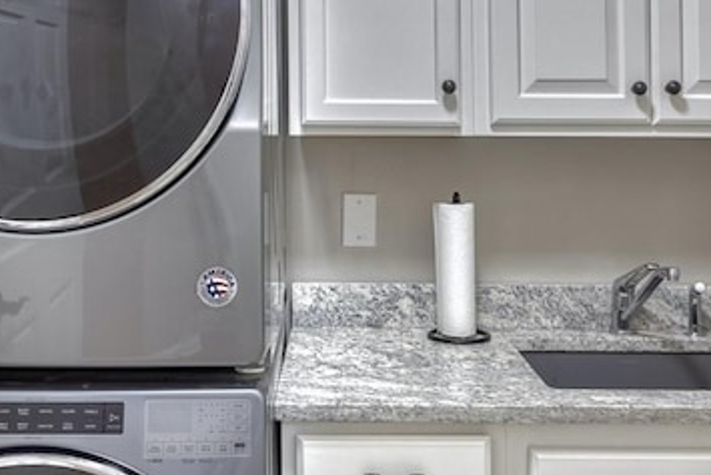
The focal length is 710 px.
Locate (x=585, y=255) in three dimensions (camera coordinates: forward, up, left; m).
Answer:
(1.84, -0.04, -0.58)

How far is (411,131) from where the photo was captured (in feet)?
5.09

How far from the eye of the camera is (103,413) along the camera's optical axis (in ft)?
3.51

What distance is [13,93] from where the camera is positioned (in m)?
1.05

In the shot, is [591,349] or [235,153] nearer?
[235,153]

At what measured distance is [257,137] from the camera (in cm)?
109

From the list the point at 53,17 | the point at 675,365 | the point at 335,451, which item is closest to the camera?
the point at 53,17

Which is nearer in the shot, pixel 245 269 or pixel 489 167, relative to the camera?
pixel 245 269

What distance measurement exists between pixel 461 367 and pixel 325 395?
1.09 feet

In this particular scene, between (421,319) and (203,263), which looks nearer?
(203,263)

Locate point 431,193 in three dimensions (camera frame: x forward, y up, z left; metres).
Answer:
(1.83, 0.11, -0.19)

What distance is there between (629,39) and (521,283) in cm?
63

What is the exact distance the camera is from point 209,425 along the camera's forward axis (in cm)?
108

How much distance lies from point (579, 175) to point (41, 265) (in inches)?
51.5

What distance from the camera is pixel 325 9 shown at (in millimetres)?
1513

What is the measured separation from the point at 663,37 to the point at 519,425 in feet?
2.89

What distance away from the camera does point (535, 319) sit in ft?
5.95

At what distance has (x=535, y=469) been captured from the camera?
1.24 meters

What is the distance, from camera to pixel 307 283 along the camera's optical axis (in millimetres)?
1805

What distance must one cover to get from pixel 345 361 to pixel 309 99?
56 centimetres

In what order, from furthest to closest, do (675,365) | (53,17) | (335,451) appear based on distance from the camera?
1. (675,365)
2. (335,451)
3. (53,17)

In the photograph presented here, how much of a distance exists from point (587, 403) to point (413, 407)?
0.29 metres

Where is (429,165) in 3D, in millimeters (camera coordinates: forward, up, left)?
(1818, 184, -187)
